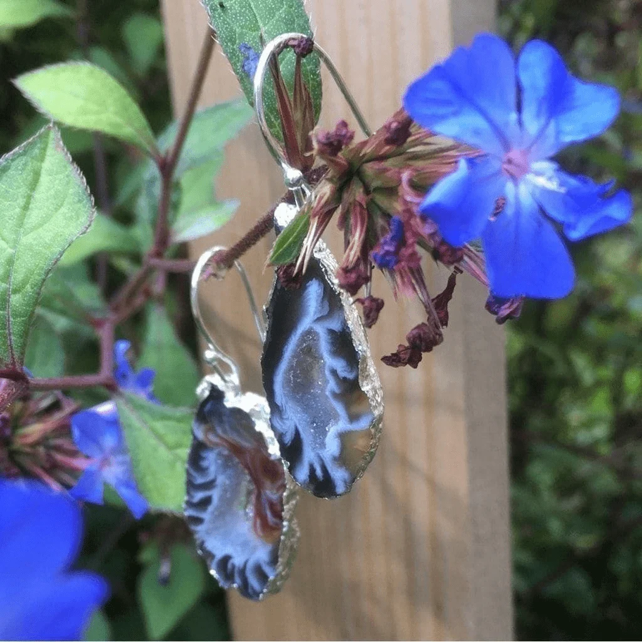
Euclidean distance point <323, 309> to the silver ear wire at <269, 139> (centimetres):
2.2
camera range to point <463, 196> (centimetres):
11.0
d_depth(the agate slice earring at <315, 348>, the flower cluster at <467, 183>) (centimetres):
2.0
